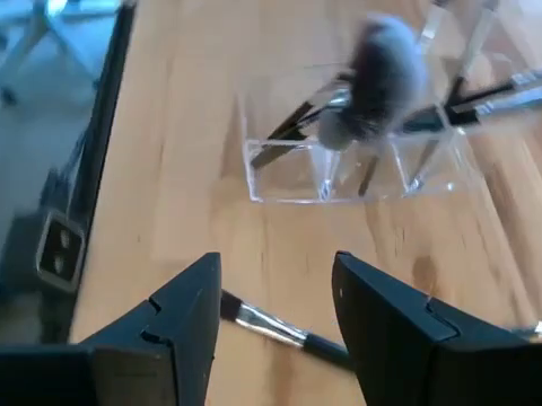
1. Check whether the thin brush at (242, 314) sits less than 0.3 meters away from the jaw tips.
Yes.
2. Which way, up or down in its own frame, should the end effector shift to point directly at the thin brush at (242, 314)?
down
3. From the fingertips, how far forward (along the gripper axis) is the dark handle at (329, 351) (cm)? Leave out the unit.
8.8
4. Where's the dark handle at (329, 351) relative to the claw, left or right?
right
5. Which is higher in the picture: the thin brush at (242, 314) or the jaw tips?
The jaw tips.
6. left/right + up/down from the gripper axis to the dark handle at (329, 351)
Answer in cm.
right 4.0, then down 11.3
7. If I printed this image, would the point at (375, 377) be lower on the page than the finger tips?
Yes.
